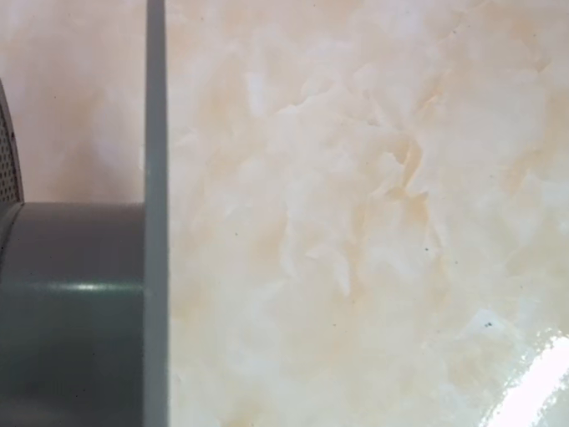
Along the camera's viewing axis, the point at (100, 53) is 29.1 centimetres out.
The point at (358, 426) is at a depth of 26.9 centimetres.
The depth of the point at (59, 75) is 28.5 centimetres.
